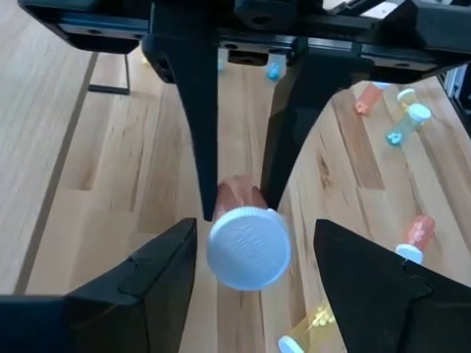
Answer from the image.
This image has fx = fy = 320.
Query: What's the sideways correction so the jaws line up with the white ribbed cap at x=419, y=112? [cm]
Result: right 23.0
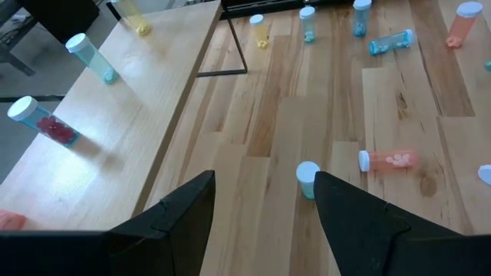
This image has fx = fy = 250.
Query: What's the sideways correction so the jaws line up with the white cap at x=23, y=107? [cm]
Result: left 23.0
